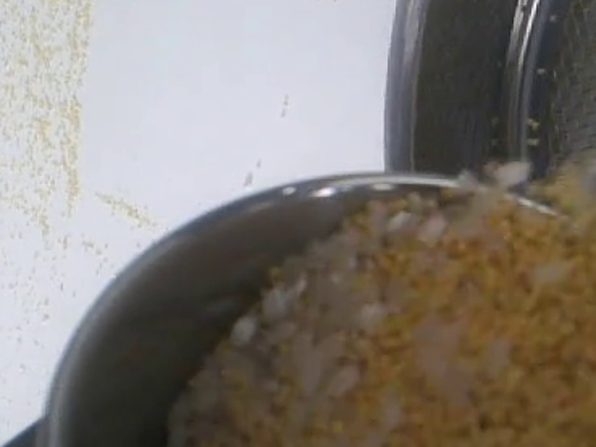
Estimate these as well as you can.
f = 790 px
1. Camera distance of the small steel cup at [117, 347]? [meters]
0.095 m
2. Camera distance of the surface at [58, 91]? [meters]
0.396 m
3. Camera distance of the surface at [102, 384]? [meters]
0.093 m
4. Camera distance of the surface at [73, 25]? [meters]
0.377 m
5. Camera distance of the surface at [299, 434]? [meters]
0.090 m
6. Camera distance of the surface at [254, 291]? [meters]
0.108 m
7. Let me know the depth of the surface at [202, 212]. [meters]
0.312 m
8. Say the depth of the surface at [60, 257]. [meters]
0.414 m
